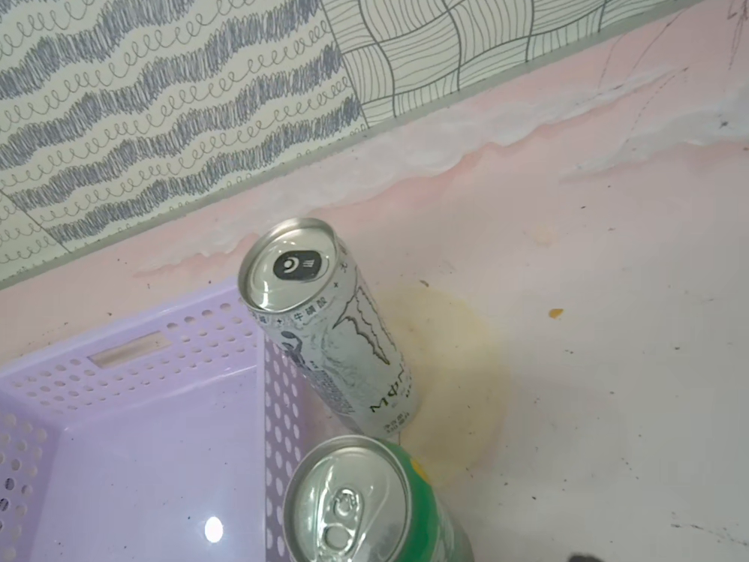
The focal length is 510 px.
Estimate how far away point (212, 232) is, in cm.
53.5
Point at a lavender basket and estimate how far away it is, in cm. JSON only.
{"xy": [132, 444], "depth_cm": 41.3}
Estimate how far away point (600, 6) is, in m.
0.472
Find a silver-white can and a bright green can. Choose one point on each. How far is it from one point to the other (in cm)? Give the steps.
Silver-white can: at (302, 287), depth ≈ 23.2 cm
Bright green can: at (383, 557), depth ≈ 18.7 cm
Offset across the image ≈ 9.9 cm
Depth offset = 23.2 − 18.7 = 4.5 cm
Distance = √(offset across the image² + depth offset²) = √(9.9² + 4.5²) = 10.9 cm
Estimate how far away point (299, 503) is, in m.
0.210
